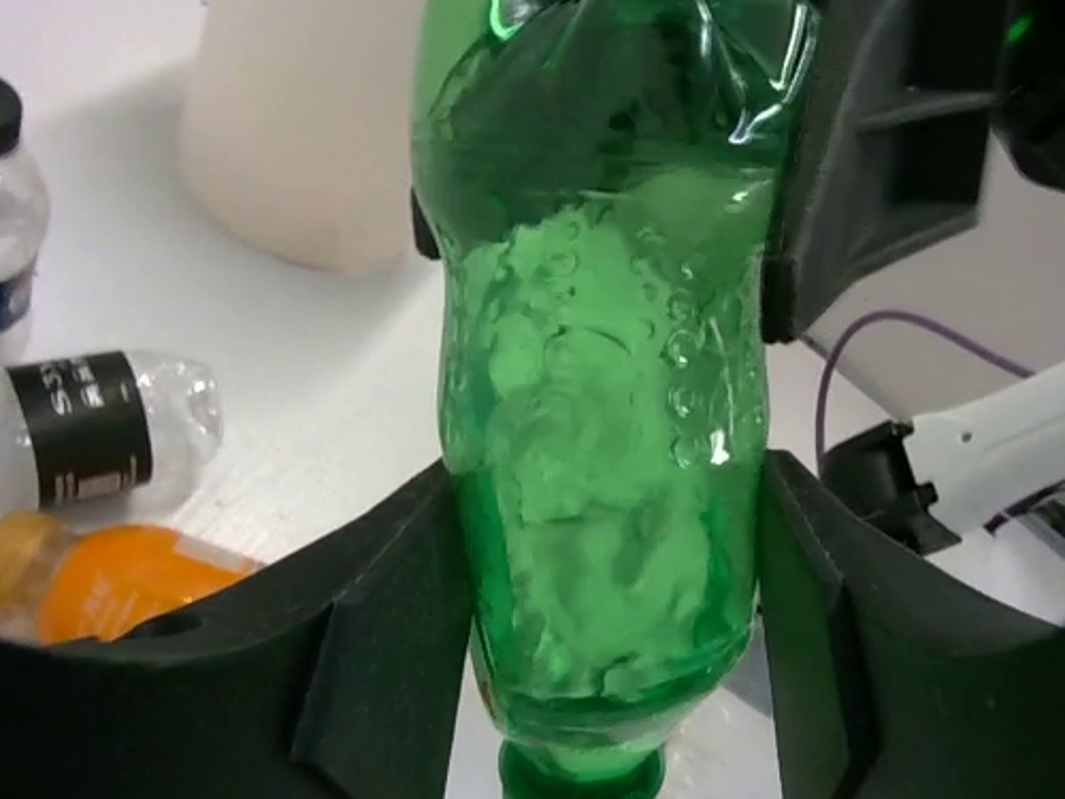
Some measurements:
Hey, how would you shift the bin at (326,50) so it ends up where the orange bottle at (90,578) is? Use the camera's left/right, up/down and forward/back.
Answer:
0.054 m to the left, 0.238 m down, 0.095 m back
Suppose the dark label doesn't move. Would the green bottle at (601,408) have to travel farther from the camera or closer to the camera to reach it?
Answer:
farther
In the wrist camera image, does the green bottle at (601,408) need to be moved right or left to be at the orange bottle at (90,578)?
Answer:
left
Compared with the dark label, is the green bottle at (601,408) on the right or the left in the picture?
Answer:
right
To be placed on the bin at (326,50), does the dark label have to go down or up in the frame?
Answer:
up
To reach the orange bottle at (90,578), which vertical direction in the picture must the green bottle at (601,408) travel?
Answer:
down
